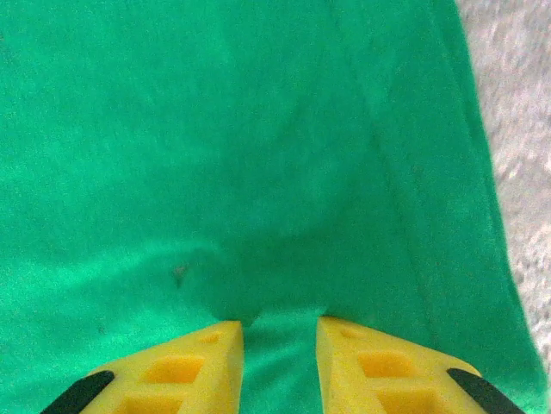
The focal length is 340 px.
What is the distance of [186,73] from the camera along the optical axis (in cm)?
8.4

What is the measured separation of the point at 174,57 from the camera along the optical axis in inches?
3.29

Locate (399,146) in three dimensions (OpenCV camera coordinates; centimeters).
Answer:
(2.9, -1.5, 8.0)

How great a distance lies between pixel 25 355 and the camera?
4.40 inches

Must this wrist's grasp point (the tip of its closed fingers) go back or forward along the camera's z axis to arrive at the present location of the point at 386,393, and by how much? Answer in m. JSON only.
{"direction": "back", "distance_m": 0.035}

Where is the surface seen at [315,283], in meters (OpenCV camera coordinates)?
(0.010, 0.020, 0.090)

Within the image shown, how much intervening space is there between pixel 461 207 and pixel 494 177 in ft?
0.034

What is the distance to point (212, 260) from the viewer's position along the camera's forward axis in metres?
0.094

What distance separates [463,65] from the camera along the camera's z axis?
75 mm

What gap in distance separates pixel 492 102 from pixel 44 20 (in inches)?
4.45

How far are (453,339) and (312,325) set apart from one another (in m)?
0.037

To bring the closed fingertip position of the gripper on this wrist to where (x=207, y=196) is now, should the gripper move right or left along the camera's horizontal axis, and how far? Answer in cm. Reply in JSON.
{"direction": "left", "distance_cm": 1.9}

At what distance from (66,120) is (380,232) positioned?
9.0 centimetres

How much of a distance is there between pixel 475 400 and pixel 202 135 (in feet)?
0.258

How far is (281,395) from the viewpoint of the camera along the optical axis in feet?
0.326

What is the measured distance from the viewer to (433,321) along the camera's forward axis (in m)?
0.088

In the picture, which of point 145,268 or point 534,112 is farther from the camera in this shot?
point 145,268

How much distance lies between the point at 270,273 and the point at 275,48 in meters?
0.057

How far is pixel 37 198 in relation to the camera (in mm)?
98

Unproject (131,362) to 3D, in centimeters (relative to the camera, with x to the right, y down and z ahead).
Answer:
(-3.0, 3.2, 6.8)

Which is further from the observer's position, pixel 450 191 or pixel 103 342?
pixel 103 342

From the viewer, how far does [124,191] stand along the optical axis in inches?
3.68

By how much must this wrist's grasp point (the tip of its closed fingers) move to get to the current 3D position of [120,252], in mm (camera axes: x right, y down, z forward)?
(-46, -22, 4)

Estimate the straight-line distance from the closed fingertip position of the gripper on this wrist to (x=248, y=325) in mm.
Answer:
10
